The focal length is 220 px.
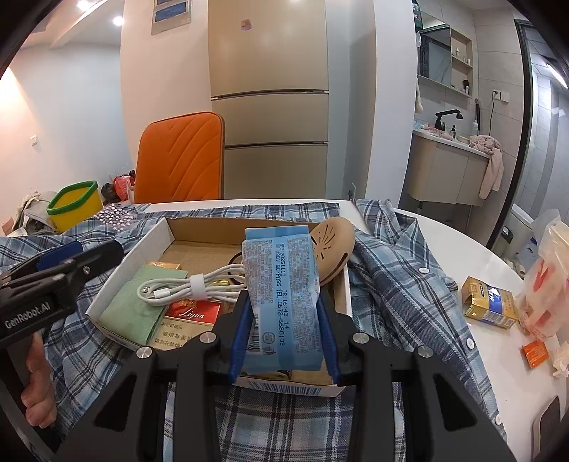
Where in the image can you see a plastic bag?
(547, 280)

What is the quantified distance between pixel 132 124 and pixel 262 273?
184.5 centimetres

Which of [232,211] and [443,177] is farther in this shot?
[443,177]

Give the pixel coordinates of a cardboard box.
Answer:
(149,242)

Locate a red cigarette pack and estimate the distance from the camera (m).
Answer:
[194,312], 0.175 m

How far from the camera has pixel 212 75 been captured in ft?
2.348

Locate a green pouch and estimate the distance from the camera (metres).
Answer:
(135,305), 0.167 metres

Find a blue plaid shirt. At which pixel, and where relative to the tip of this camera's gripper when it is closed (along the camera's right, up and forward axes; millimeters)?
(398, 284), offset (106, -6, 54)

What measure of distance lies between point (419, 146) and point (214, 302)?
1329 millimetres

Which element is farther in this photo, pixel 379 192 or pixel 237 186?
pixel 379 192

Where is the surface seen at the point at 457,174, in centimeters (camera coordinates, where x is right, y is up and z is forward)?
(110.6, 41.5, 102.3)

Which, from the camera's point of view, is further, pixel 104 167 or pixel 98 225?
pixel 104 167

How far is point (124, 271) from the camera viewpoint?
202 millimetres

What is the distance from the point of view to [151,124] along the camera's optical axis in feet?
1.549

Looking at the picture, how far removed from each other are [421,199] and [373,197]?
1.151 ft

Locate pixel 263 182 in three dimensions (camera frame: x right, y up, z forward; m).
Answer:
(-0.100, 0.277, 1.031)

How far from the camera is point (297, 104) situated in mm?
812

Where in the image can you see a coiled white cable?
(184, 285)

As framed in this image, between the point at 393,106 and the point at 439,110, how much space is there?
0.776 meters

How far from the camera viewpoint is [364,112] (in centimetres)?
101.4

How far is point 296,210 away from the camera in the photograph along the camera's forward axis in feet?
1.219

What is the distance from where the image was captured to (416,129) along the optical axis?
1038 millimetres

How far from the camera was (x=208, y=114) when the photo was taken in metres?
0.394
